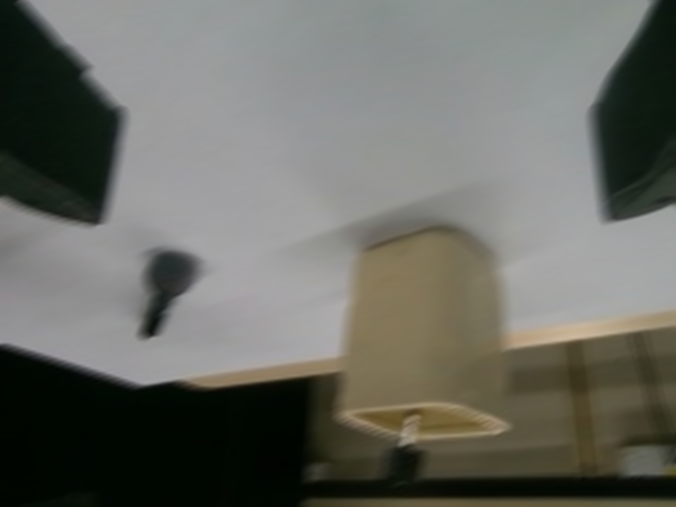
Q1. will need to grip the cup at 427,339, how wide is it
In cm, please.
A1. 9.5 cm

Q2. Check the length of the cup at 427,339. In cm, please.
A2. 13.6 cm

